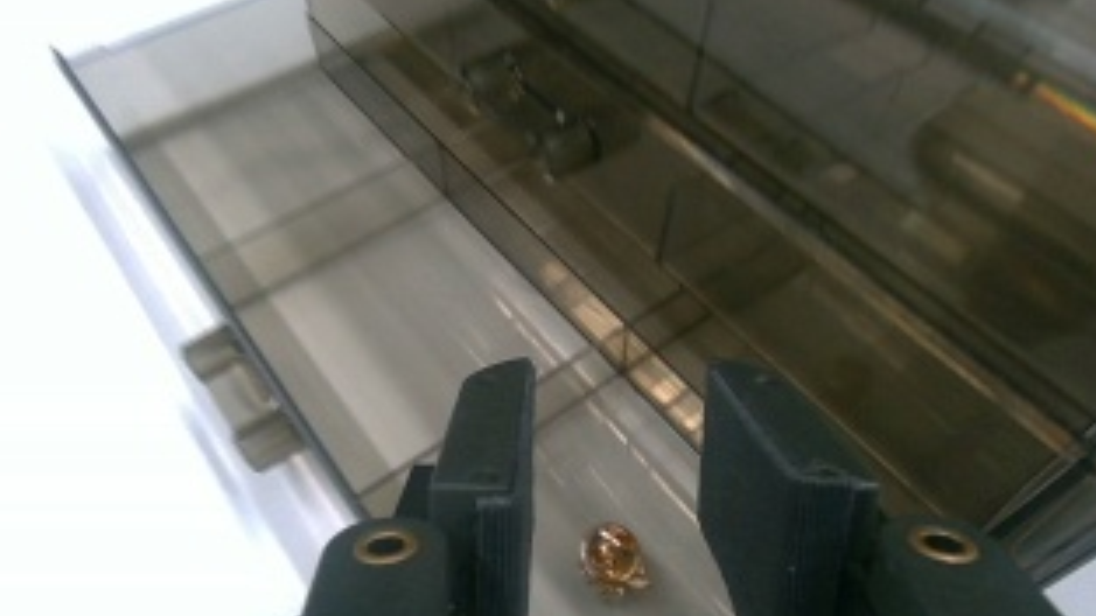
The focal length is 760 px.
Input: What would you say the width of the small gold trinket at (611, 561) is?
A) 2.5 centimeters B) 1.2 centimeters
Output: B) 1.2 centimeters
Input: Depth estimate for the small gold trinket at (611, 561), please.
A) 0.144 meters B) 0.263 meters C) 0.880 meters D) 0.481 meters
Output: A) 0.144 meters
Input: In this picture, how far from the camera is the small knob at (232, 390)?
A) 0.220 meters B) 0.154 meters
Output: B) 0.154 meters
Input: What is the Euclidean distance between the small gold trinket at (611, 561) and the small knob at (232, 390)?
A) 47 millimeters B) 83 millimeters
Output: B) 83 millimeters
